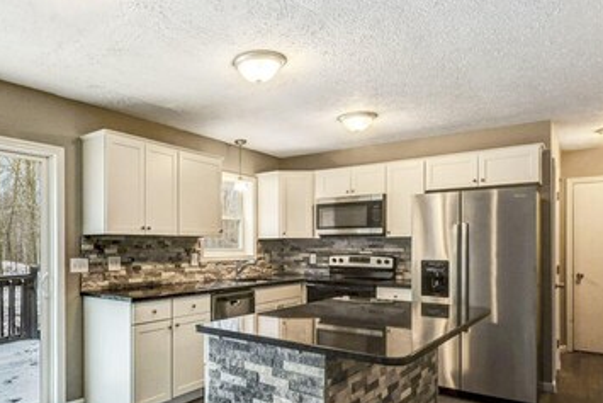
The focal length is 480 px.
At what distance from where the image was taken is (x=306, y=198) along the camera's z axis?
5650mm

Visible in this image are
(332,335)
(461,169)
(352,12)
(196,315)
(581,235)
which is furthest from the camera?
(581,235)

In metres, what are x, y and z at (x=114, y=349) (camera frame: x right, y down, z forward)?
(-1.37, 1.09, 3.25)

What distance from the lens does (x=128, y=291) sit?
3651mm

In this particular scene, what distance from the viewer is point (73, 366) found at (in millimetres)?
3359

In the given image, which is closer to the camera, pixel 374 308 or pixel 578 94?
pixel 374 308

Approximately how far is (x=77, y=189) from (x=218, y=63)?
1.53 meters

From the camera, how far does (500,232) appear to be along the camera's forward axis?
4254 mm

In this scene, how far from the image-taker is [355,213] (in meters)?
5.31

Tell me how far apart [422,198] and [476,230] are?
1.73ft

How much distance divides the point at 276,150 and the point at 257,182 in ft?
1.46

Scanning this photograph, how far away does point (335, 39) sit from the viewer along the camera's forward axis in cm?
281

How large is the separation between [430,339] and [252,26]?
1741 mm

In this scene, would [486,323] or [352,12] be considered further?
[486,323]

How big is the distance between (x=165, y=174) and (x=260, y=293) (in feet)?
4.72

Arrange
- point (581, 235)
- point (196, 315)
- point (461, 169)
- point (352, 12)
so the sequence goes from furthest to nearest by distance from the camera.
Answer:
1. point (581, 235)
2. point (461, 169)
3. point (196, 315)
4. point (352, 12)

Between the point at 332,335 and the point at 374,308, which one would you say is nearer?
the point at 332,335

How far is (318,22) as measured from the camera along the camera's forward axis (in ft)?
8.49

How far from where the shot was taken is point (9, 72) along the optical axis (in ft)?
9.64

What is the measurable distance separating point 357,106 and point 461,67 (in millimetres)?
937

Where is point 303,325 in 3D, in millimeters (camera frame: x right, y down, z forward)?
(-3, 576, 2208)

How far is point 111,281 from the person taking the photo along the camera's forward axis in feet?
12.4

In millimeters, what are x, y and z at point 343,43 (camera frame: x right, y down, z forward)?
(209, -875, 2867)
